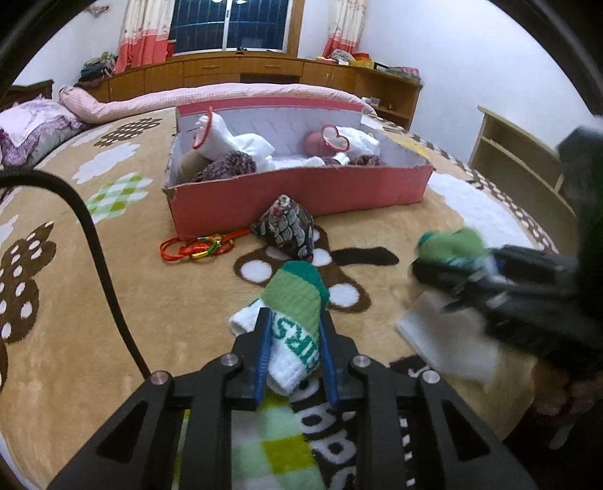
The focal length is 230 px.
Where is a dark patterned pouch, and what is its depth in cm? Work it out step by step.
Location: (288, 228)
Edge pixels: (266, 211), (314, 247)
Span in the image = √((314 − 266)² + (247 − 211)²) = 60 px
Actual span ≈ 4.3 cm
Depth = focal length × actual span ÷ span in the image = 230 × 4.3 ÷ 60 = 16.5 cm
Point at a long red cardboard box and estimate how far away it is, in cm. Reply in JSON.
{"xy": [301, 192], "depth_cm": 17.6}
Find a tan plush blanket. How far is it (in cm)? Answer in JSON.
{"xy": [124, 301], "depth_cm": 12.5}
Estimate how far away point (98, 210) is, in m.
0.194
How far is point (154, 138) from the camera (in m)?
0.385
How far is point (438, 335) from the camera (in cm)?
12.9
